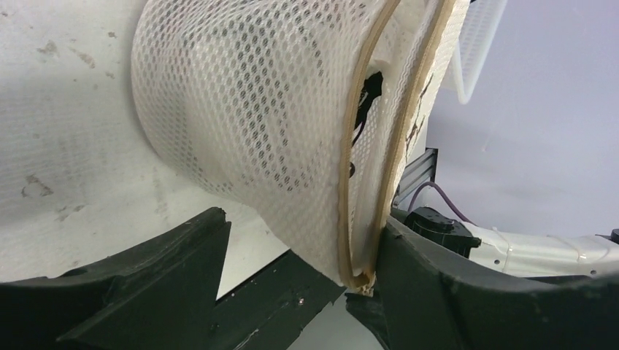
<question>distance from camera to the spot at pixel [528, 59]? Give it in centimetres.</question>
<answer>about 56.5 centimetres</answer>
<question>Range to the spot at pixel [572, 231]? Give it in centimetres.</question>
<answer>about 60.1 centimetres</answer>
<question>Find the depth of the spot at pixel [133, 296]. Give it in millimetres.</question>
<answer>about 72 millimetres</answer>
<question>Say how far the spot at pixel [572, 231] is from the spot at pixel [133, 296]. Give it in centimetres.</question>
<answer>about 76.7 centimetres</answer>
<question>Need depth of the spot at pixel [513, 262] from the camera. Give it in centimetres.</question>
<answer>about 40.2 centimetres</answer>
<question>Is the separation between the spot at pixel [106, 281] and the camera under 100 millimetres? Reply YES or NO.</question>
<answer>YES</answer>
